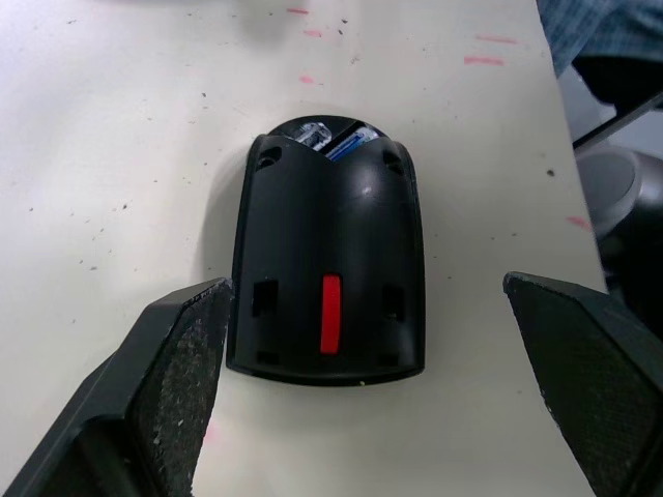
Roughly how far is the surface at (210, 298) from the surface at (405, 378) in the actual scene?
~64 mm

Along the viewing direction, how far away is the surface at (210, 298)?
It's roughly 86 mm from the lens.

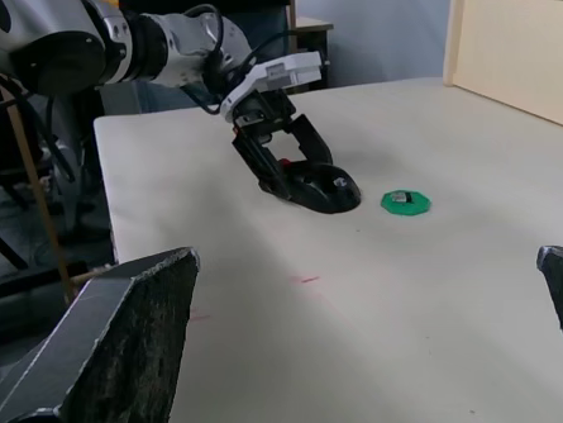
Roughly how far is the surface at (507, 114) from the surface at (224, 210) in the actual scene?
~490 mm

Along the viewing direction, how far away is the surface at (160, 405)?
It's roughly 79 mm from the lens.

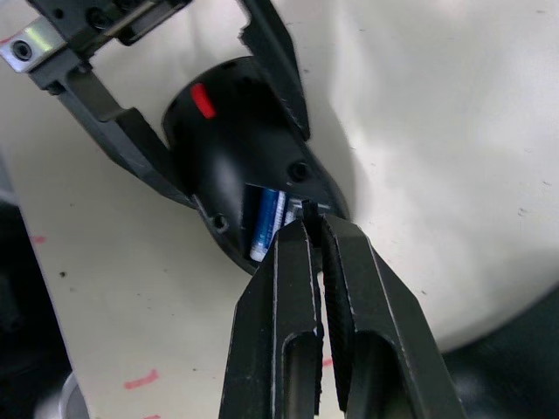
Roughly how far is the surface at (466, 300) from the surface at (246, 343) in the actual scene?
~129 mm

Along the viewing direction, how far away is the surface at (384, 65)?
It's roughly 157 mm from the lens.

